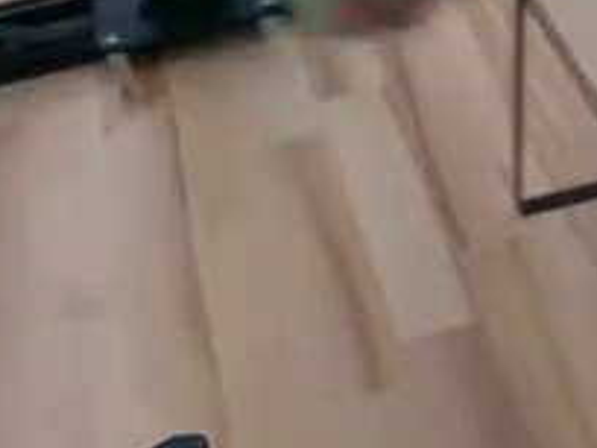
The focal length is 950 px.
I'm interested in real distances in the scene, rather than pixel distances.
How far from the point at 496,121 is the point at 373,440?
0.237 m

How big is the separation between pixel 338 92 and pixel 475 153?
0.361 feet

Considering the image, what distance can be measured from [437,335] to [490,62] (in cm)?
22.7

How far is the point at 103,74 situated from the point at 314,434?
340 mm

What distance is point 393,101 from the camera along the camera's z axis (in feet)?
2.026

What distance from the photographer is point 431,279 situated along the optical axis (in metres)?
0.508

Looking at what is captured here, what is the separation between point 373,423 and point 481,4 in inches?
13.81

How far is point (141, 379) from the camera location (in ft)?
1.624

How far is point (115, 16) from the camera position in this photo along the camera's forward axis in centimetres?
69.8

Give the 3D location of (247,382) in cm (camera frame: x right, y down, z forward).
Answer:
(-2.4, 8.0, 48.1)

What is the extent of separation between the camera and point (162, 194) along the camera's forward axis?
0.593m

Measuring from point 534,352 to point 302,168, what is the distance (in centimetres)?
19.4

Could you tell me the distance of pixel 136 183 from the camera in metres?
0.603

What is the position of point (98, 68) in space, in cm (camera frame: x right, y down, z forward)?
(-13.5, -10.5, 69.4)

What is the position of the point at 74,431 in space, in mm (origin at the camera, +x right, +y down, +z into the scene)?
(-108, 103, 480)

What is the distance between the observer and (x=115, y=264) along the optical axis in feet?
1.827

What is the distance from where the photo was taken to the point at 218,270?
21.23 inches

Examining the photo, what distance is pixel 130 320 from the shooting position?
52.6cm
